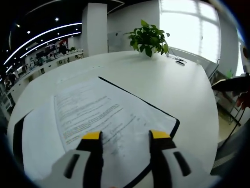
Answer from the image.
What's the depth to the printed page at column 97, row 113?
6.1 in
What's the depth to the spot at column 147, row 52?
23.0 in
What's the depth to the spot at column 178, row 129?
5.1 in
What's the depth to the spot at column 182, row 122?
5.5 in
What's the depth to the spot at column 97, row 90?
8.8 in
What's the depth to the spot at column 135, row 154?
3.5 in
